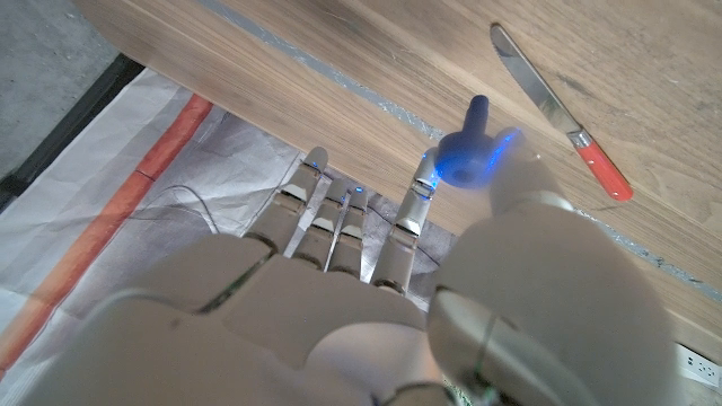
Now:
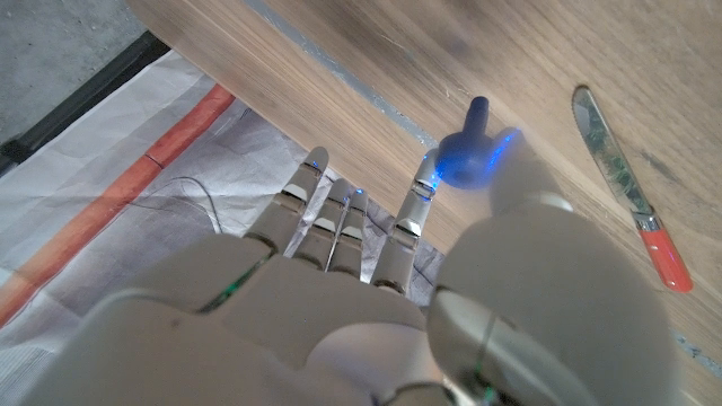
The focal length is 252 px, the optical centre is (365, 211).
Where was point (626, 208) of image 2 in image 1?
[561, 131]
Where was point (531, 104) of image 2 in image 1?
[462, 50]
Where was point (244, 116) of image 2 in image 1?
[224, 120]
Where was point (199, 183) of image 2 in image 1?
[190, 189]
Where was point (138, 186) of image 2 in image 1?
[133, 201]
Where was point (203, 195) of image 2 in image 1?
[196, 200]
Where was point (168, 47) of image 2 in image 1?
[142, 66]
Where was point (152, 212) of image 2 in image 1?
[150, 223]
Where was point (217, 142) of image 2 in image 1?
[202, 149]
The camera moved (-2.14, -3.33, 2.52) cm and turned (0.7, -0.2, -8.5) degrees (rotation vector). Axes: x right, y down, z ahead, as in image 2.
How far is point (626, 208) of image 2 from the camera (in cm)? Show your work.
Same point in image 1: (561, 131)
Lens distortion: small
Without the rotation = (561, 131) rotated by (-0.7, 0.2, 8.5) degrees = (571, 164)
Parallax in x = 571 - 626 = -55 px
Pixels from centre = 571 - 365 = 206 px
Depth = (focal length * move right - pixels from centre * move ahead) / parallax = (252 * (-2.14) - 206 * 2.52) / (-55) = (-539.28 - 519.12) / (-55) = -1058.4 / (-55) = 19.2 cm
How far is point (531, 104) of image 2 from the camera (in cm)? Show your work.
Same point in image 1: (462, 50)
Lens distortion: small, but non-square pixels can throw off triangulation
Estimated depth ≈ 17.1 cm
